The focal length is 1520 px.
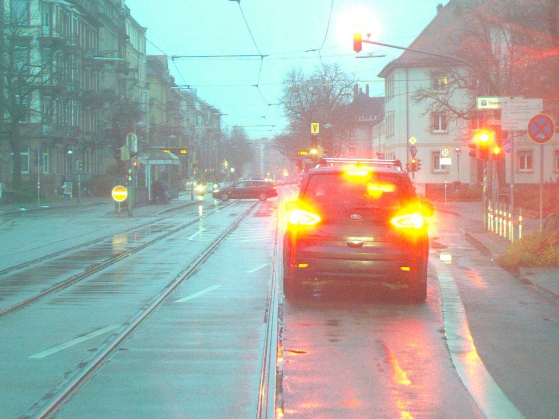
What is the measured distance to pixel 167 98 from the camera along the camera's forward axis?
61.0 meters

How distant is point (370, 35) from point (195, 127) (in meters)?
14.2

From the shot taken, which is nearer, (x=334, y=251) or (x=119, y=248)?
(x=334, y=251)

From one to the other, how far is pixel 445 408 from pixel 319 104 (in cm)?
5180

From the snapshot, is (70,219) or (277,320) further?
(70,219)

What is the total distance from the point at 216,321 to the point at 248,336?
59.5 inches

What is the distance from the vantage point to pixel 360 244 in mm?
18777

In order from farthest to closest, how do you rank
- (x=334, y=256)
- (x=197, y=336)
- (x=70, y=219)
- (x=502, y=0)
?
(x=70, y=219) → (x=502, y=0) → (x=334, y=256) → (x=197, y=336)

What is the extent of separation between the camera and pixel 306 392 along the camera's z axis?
1114 cm

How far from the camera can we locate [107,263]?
61.5 meters

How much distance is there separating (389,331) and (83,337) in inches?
123

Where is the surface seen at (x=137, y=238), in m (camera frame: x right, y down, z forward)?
(-5.67, 1.15, 61.18)

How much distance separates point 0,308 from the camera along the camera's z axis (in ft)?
58.9

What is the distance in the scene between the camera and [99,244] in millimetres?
60928

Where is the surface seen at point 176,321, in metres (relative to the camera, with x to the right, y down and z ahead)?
(-1.12, 1.20, 16.48)

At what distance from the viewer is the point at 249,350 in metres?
13.7

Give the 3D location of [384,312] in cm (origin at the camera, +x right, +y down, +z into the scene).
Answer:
(126, 122, 1829)

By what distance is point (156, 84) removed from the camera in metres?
61.0

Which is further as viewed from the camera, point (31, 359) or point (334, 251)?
point (334, 251)

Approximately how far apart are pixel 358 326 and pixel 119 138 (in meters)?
45.5

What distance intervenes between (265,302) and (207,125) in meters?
42.9

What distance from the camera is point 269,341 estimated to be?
1462 cm

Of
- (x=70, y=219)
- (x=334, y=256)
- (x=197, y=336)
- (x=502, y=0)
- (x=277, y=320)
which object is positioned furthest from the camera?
(x=70, y=219)
